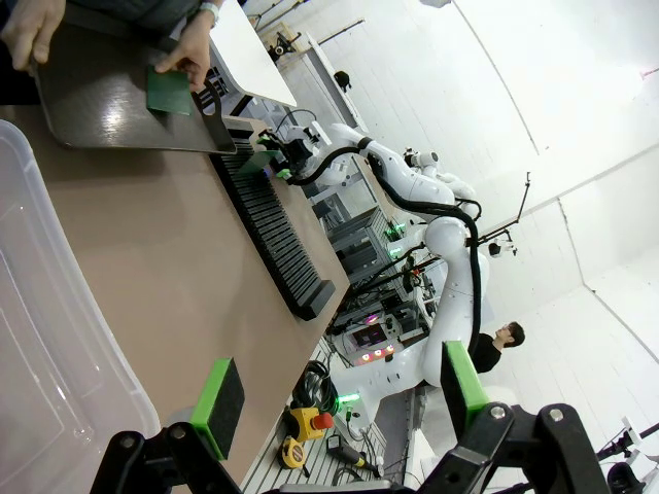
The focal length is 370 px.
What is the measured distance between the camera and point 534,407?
2.797 m

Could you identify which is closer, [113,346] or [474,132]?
[113,346]

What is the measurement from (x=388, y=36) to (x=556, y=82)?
2.020 meters

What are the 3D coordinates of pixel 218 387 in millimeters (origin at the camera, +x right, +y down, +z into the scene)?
(-40, 48, 123)

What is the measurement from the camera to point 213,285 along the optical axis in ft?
1.949

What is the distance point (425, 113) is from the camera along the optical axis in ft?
12.994

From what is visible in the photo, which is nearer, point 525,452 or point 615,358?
point 525,452

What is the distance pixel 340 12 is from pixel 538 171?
2.981 metres

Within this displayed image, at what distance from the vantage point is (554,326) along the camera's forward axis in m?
3.669

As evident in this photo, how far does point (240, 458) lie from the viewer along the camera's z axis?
1.532 feet

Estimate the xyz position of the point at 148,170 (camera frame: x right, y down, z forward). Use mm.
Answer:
(-296, -135, 550)

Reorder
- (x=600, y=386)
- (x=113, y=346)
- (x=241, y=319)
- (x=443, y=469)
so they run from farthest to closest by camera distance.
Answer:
(x=600, y=386) → (x=241, y=319) → (x=113, y=346) → (x=443, y=469)

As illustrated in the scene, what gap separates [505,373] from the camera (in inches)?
138.36

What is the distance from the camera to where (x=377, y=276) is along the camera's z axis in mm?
2656

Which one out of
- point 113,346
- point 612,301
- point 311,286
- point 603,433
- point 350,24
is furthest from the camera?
point 350,24

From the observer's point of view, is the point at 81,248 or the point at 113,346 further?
the point at 81,248

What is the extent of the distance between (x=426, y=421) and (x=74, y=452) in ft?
13.527

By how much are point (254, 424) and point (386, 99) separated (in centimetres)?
410.5

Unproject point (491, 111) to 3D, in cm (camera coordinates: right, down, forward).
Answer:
(183.3, -160.2, 374.9)

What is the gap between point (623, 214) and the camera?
3.604 meters

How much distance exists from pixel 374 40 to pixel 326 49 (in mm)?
576

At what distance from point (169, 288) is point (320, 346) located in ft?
2.250

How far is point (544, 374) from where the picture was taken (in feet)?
10.247
